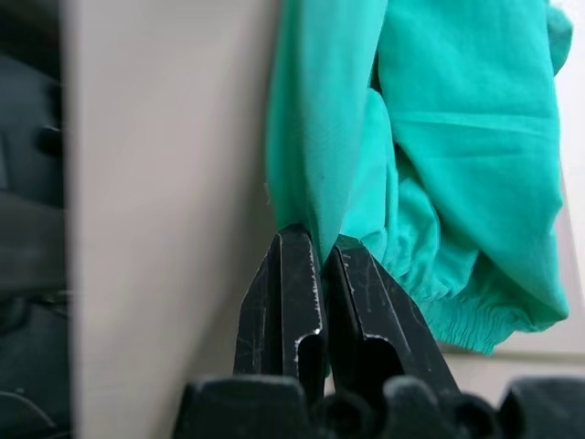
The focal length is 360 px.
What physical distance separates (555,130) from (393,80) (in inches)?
2.45

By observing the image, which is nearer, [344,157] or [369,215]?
[344,157]

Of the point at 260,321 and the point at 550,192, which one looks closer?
the point at 260,321

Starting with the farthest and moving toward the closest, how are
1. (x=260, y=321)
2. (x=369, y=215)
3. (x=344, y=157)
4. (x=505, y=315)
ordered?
(x=505, y=315)
(x=369, y=215)
(x=344, y=157)
(x=260, y=321)

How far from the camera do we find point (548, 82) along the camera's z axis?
0.13 m

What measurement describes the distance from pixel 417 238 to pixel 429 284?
18 mm

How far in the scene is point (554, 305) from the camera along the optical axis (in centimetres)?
14.0

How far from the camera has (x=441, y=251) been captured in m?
0.14

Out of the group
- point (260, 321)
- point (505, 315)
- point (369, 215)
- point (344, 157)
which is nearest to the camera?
point (260, 321)

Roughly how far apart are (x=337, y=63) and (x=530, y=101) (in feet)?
0.29

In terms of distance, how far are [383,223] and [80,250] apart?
11.4cm

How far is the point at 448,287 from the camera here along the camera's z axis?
0.14 m

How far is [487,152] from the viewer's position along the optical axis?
0.13 m

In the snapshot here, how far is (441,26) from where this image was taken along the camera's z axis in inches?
5.41

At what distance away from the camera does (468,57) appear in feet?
0.45

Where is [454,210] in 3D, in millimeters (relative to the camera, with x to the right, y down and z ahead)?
(63, -3, 137)

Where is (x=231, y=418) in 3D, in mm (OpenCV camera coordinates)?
(-7, 24, 44)

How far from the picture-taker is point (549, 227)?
13.3 centimetres

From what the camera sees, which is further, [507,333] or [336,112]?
[507,333]

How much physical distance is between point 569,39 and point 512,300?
117 millimetres

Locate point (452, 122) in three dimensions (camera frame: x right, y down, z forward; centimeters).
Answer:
(6.2, -3.7, 13.7)

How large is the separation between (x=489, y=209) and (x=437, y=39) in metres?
0.07

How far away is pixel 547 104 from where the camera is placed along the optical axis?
13.3cm
